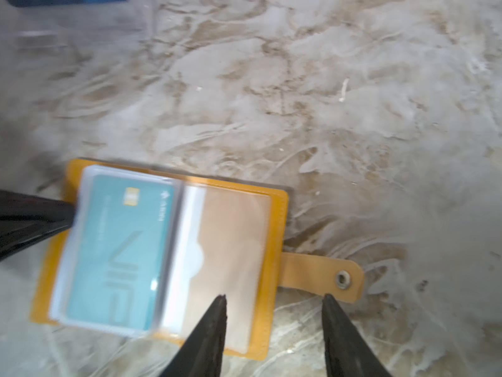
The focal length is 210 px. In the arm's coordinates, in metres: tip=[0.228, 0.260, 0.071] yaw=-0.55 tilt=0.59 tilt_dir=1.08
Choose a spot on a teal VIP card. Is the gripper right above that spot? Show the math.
Teal VIP card: at (112, 296)
Where the gripper would land: (275, 276)
Offset right in the image ~ -0.104 m
Offset up in the image ~ -0.010 m
Image right, in the arm's axes = (cos(yaw), sin(yaw)) = (cos(-0.55), sin(-0.55)) = (0.853, -0.523)
Image up, in the arm's axes = (-sin(yaw), cos(yaw)) = (0.523, 0.853)
Move = offset right * image right + offset up * image up = -0.104 * (0.853, -0.523) + (-0.010) * (0.523, 0.853) = (-0.094, 0.046) m
New position = tip + move = (0.228, 0.260) + (-0.094, 0.046) = (0.134, 0.306) m
Length of the move = sqrt((-0.094)**2 + 0.046**2) = 0.105 m
Lined up (within 0.02 m)? 0.105 >= 0.02, so no
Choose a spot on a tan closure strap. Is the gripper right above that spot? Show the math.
Tan closure strap: at (319, 275)
Where the gripper would land: (275, 276)
Offset right in the image ~ 0.027 m
Offset up in the image ~ 0.004 m
Image right, in the arm's axes = (cos(yaw), sin(yaw)) = (cos(-0.55), sin(-0.55)) = (0.853, -0.523)
Image up, in the arm's axes = (-sin(yaw), cos(yaw)) = (0.523, 0.853)
Move = offset right * image right + offset up * image up = 0.027 * (0.853, -0.523) + 0.004 * (0.523, 0.853) = (0.025, -0.011) m
New position = tip + move = (0.228, 0.260) + (0.025, -0.011) = (0.253, 0.249) m
Length of the move = sqrt(0.025**2 + (-0.011)**2) = 0.027 m
Lined up (within 0.02 m)? 0.027 >= 0.02, so no
